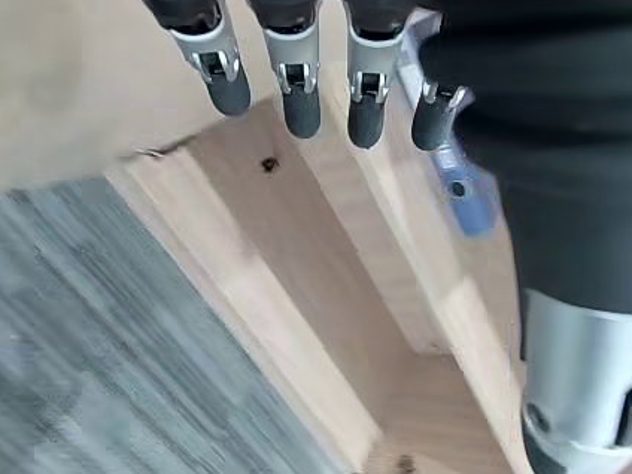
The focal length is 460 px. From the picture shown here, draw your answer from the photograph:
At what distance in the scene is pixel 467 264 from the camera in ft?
1.982

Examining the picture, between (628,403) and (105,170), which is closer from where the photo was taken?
(628,403)

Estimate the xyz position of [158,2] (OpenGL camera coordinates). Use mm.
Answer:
(-33, 49, -101)

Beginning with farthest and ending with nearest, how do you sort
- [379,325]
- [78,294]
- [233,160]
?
[379,325] → [233,160] → [78,294]

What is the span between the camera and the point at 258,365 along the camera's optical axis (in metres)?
0.877

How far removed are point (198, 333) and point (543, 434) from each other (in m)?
0.766

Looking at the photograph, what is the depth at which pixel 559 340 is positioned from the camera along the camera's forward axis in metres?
0.068

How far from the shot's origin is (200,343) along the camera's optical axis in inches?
31.35

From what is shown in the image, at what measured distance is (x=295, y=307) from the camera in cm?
88.6

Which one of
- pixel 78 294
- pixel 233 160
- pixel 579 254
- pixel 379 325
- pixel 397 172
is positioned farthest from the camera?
pixel 379 325

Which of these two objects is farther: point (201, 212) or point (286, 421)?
point (286, 421)

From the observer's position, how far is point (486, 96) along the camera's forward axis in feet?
0.201

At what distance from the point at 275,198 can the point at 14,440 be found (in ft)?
1.732

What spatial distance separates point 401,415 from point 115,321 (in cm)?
66.6

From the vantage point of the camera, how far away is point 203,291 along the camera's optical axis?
0.797 meters

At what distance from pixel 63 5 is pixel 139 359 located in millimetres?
584

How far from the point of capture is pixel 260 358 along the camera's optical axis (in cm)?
85.4

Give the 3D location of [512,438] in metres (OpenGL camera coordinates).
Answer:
(0.289, -0.299, -0.671)

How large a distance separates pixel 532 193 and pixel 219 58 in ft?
0.383

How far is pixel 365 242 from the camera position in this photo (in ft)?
3.335

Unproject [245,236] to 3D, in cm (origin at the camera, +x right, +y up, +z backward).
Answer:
(-12.3, 0.1, -81.7)

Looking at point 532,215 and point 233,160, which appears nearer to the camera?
point 532,215

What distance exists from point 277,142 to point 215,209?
20.1 centimetres
